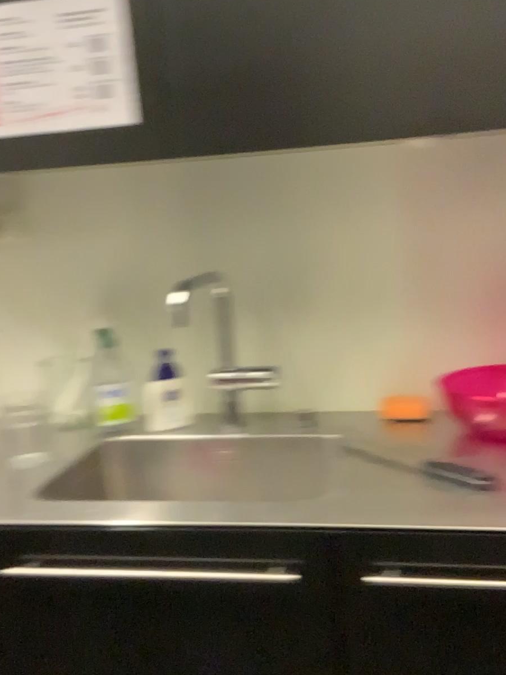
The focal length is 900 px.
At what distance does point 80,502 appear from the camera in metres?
1.48

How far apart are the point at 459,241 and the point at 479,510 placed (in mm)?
663

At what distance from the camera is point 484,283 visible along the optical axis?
1783mm

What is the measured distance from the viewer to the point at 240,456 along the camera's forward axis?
5.76 ft

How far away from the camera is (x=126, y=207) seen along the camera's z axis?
1.91 m

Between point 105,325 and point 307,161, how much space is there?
0.56 m

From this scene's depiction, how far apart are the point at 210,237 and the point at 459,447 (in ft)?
2.15

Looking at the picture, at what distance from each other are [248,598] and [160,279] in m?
0.79

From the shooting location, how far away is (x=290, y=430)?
1839 millimetres

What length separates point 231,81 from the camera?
4.78ft

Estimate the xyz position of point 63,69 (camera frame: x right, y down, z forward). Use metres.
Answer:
(-0.32, -0.46, 1.53)

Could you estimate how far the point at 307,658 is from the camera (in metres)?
1.35

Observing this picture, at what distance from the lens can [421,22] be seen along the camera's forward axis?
1373 millimetres

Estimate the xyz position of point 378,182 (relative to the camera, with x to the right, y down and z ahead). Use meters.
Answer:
(0.25, -0.31, 1.78)

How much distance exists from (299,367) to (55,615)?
0.72m

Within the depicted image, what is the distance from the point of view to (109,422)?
1.97 metres

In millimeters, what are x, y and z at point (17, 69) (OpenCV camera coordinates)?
(-402, -458, 1538)
